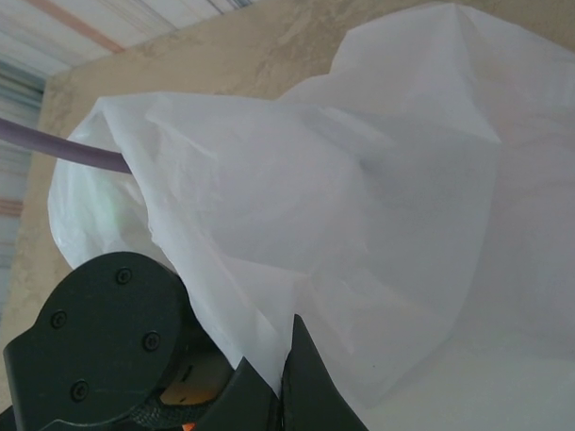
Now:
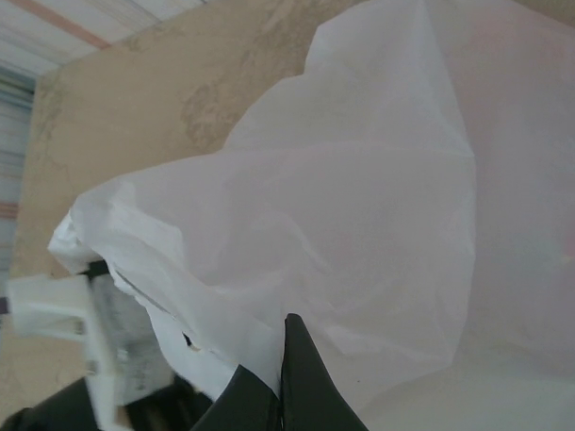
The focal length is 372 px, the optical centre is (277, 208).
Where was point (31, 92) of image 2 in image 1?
[41, 92]
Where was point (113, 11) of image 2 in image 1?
[131, 17]
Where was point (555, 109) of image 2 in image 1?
[559, 129]
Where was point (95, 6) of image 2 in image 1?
[114, 11]
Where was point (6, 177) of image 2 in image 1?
[11, 175]
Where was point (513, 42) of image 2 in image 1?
[520, 66]
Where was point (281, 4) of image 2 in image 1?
[298, 18]
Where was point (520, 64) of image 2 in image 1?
[527, 86]
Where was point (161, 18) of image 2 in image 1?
[178, 26]
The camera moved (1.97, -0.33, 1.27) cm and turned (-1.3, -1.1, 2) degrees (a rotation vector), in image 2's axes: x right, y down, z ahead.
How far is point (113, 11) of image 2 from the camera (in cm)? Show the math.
Same point in image 1: (131, 17)
Lens distortion: small
Without the rotation = (131, 17) rotated by (1.3, 1.1, -2) degrees = (131, 13)
Parallax in x = 131 - 113 = 18 px
Pixels from centre = 131 - 277 = -146 px
Depth = (focal length * move right - pixels from centre * move ahead) / parallax = (372 * 1.97 - (-146) * 1.27) / 18 = (732.84 - (-185.42)) / 18 = 918.26 / 18 = 51.0 cm
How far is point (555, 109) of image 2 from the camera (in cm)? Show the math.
Same point in image 1: (559, 129)
Lens distortion: small
Without the rotation = (559, 129) rotated by (1.3, 1.1, -2) degrees = (569, 109)
Parallax in x = 569 - 555 = 14 px
Pixels from centre = 569 - 277 = 292 px
Depth = (focal length * move right - pixels from centre * move ahead) / parallax = (372 * 1.97 - 292 * 1.27) / 14 = (732.84 - 370.84) / 14 = 362 / 14 = 25.9 cm
